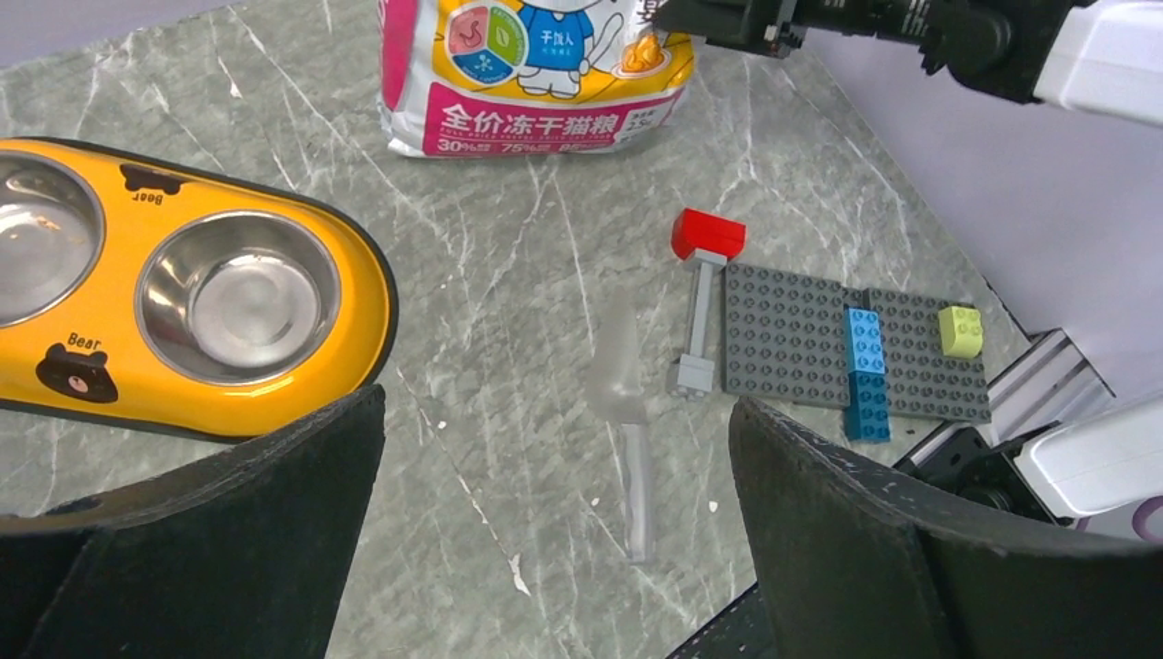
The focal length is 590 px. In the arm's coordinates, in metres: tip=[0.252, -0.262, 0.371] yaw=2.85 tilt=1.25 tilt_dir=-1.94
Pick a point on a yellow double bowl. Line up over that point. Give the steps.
Yellow double bowl: pixel (122, 261)
Going straight down, the gripper lands at: (463, 502)
Offset right in the picture: about -0.262 m
Offset up in the picture: about 0.157 m
Picture right, in the arm's axes = (cos(yaw), sin(yaw)) = (cos(2.85), sin(2.85)) = (-0.958, 0.287)
Picture up, in the arm's axes = (-sin(yaw), cos(yaw)) = (-0.287, -0.958)
Move = offset right * picture right + offset up * picture up = -0.262 * (-0.958, 0.287) + 0.157 * (-0.287, -0.958) = (0.206, -0.226) m
Target = tip + move = (0.252, -0.262) + (0.206, -0.226) = (0.458, -0.488) m
Length of the move = sqrt(0.206^2 + (-0.226)^2) = 0.306 m
Lined up already (within 0.02 m)? 0.306 >= 0.02, so no
